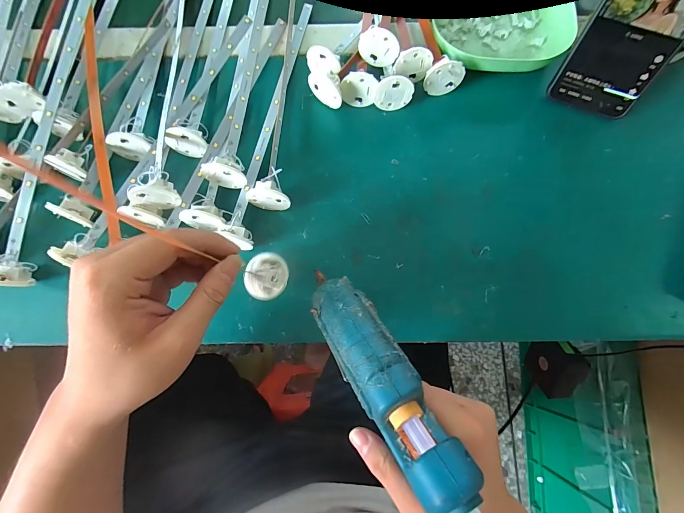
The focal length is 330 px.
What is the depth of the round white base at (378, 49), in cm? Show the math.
Opposite edges: (357, 46), (399, 46)
True span ≈ 4.1 cm
Span in pixels = 399 - 357 = 42 px
Depth = focal length × true span / span in pixels = 330 × 4.1 / 42 = 32.2 cm
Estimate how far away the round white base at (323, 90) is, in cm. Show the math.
Opposite edges: (307, 77), (342, 100)
True span ≈ 4.1 cm
Span in pixels = √((342 - 307)² + (100 - 77)²) = 42 px
Depth = focal length × true span / span in pixels = 330 × 4.1 / 42 = 32.2 cm
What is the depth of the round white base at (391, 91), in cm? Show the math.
Opposite edges: (375, 93), (414, 93)
True span ≈ 3.8 cm
Span in pixels = 414 - 375 = 39 px
Depth = focal length × true span / span in pixels = 330 × 3.8 / 39 = 32.2 cm
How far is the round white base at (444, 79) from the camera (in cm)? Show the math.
Opposite edges: (428, 94), (461, 61)
True span ≈ 4.6 cm
Span in pixels = √((461 - 428)² + (94 - 61)²) = 47 px
Depth = focal length × true span / span in pixels = 330 × 4.6 / 47 = 32.3 cm
